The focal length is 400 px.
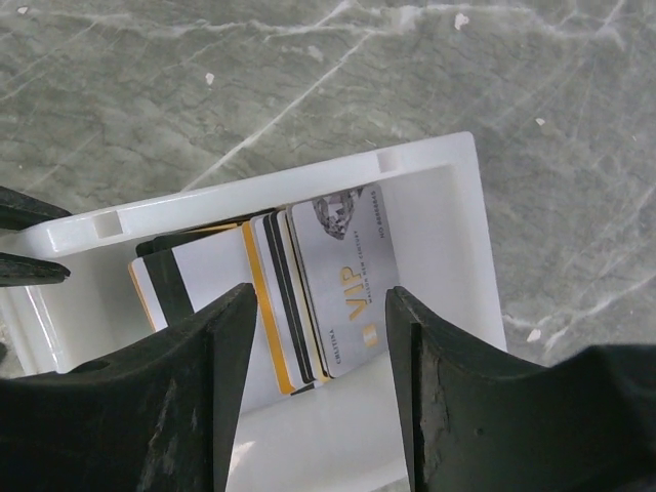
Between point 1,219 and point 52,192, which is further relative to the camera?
point 52,192

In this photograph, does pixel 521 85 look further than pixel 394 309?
Yes

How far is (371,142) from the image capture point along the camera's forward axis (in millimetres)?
216

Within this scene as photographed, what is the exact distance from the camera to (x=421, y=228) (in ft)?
0.586

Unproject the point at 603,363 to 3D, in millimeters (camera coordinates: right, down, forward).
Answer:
(23, 10, 35)

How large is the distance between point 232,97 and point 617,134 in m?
0.242

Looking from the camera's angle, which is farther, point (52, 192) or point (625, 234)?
point (625, 234)

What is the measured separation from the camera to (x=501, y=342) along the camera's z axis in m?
0.156

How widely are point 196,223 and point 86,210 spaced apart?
96 mm

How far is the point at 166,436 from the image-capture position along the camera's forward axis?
7.3 cm

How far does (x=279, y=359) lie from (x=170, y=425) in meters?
0.121

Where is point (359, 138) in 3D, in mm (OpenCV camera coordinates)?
(12, -55, 214)

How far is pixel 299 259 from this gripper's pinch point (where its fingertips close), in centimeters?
4.4

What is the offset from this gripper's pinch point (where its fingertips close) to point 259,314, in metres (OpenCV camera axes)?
(-0.033, 0.016, 0.040)

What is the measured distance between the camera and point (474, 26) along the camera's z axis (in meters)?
0.226

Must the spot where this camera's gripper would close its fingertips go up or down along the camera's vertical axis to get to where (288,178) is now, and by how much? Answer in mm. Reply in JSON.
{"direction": "up", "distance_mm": 37}

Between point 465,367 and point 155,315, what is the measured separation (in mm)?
151

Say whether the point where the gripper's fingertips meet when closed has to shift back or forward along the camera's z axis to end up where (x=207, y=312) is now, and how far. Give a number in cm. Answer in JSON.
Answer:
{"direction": "back", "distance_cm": 3.4}

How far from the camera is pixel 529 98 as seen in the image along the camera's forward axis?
0.786ft

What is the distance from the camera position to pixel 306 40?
20.3 cm

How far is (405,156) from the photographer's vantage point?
138 millimetres

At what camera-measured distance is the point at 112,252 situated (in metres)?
0.188

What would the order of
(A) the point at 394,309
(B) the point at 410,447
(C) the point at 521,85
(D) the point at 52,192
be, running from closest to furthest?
(B) the point at 410,447, (A) the point at 394,309, (D) the point at 52,192, (C) the point at 521,85

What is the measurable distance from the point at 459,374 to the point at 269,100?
6.79 inches

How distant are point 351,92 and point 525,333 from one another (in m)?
0.182

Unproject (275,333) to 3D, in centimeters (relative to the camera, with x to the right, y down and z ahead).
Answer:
(-2.9, 4.3, 19.2)

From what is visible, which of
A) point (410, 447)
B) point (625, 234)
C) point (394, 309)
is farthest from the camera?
point (625, 234)
